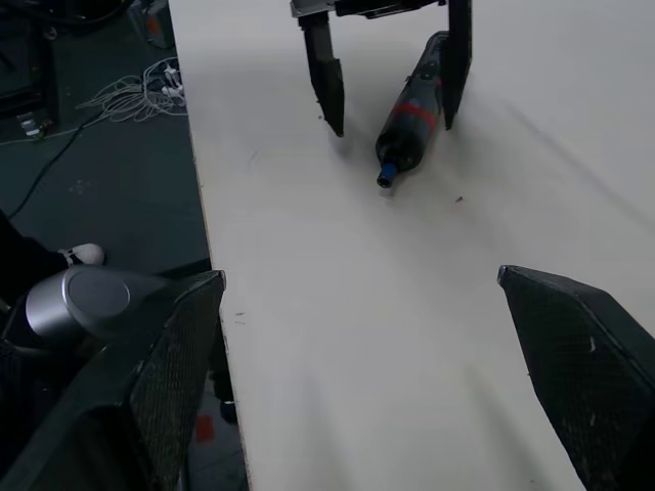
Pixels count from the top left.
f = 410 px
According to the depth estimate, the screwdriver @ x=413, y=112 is 27.4 cm from the camera.
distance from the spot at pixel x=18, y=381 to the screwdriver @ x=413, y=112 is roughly 38.6 cm
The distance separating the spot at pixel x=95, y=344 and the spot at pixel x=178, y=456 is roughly 36.8 cm.
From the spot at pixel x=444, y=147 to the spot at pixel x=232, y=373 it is 21.2 cm.
